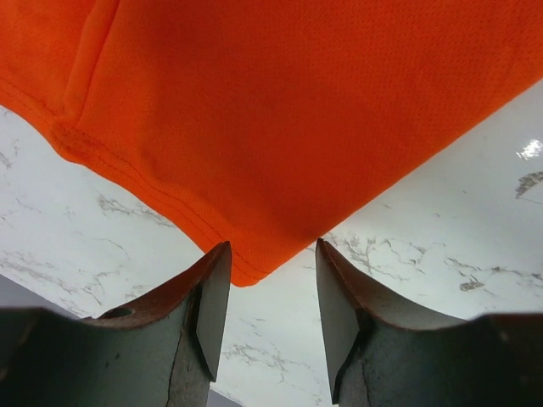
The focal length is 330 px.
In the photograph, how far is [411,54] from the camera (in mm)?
105

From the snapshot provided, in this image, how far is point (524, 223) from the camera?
135 mm

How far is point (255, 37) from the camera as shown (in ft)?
0.387

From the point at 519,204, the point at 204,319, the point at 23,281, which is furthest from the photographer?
the point at 23,281

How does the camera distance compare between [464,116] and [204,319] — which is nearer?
[204,319]

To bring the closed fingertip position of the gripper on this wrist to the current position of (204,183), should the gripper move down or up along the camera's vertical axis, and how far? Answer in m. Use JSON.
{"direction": "up", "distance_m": 0.029}

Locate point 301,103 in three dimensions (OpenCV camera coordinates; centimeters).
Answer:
(1.0, -3.9, 12.5)

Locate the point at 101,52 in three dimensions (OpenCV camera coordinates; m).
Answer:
(-0.070, -0.061, 0.132)

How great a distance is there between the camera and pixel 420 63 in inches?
4.14

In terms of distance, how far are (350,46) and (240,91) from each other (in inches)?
1.78

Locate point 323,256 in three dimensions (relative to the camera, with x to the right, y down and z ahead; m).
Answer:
(0.017, 0.019, 0.122)

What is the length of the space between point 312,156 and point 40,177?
18.4 centimetres

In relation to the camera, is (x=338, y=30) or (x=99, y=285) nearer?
(x=338, y=30)

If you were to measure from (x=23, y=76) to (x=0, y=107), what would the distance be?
41mm

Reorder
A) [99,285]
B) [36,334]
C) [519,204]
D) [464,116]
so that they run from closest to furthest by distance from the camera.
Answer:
[36,334]
[464,116]
[519,204]
[99,285]

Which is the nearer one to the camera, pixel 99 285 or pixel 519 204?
pixel 519 204

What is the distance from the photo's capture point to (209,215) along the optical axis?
0.167 meters

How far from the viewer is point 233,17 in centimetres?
11.6

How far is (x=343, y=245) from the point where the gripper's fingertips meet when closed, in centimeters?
4.2

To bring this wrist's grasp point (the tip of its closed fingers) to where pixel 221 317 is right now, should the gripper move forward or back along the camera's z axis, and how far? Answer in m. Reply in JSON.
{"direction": "back", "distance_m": 0.030}

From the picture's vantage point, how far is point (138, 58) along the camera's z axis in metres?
0.131

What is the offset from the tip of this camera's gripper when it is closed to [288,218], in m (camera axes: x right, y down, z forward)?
(0.007, -0.012, 0.005)

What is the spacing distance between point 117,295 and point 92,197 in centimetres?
11.0

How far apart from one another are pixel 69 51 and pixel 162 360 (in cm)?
14.5

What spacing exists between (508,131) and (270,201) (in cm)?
9.6

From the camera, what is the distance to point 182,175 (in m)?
0.158

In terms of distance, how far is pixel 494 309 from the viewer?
168mm
